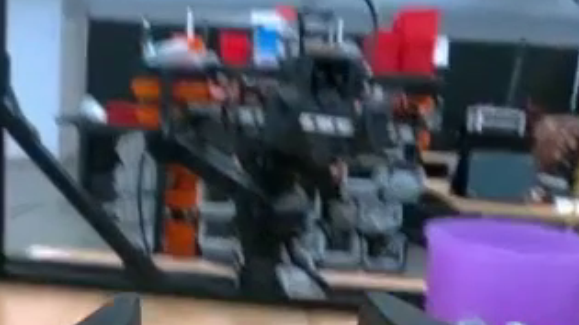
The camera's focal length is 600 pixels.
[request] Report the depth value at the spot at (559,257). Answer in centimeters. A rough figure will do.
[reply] 60 centimeters
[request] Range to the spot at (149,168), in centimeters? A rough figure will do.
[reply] 280 centimeters
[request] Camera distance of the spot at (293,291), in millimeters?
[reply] 759 millimeters
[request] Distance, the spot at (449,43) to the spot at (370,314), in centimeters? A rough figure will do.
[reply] 513 centimeters
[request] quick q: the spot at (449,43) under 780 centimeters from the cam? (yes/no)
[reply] yes
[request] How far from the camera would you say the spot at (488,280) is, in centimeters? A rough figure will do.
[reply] 61 centimeters
